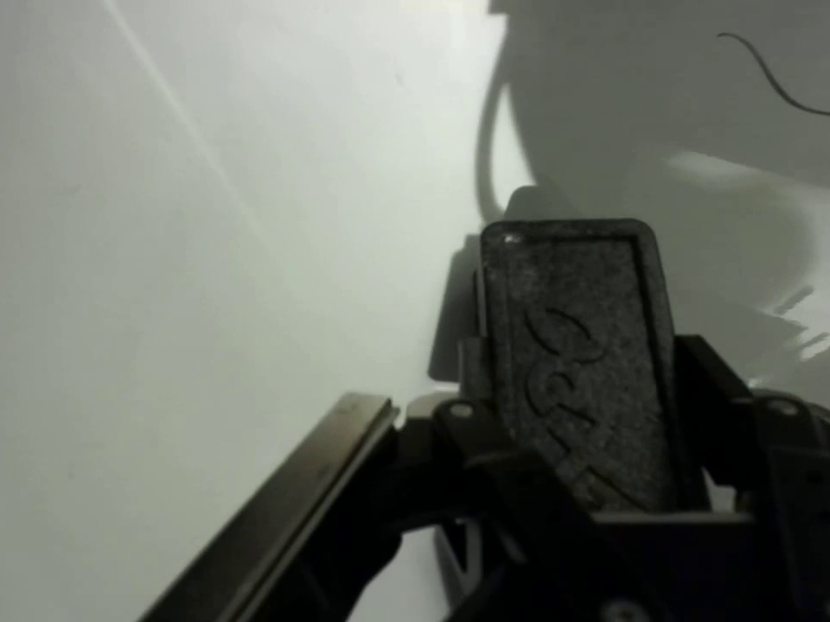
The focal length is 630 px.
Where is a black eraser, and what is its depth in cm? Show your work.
Position in the image: (580, 276)
Opposite edges: (493, 383), (673, 349)
Size in the image = √((673 - 493)² + (383 - 349)²) = 183 px
Physical size ≈ 4.4 cm
Depth = focal length · physical size / size in the image = 630 · 4.4 / 183 = 15.1 cm
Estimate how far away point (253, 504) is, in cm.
9.6
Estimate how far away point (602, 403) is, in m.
0.146
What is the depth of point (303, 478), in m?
0.101
